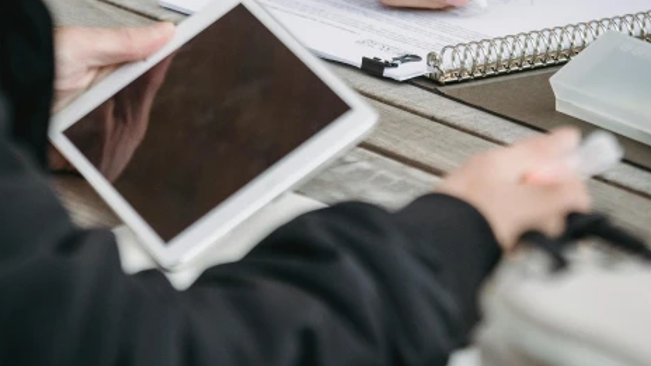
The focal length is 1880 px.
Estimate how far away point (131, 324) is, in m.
0.736
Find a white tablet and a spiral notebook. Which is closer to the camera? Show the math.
White tablet: pixel (208, 126), depth: about 90.1 cm
Spiral notebook: pixel (494, 32), depth: about 106.4 cm
Compare the depths: 90.1 < 106.4
Closer: white tablet
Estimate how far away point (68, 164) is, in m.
0.930
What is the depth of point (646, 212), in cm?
90.2
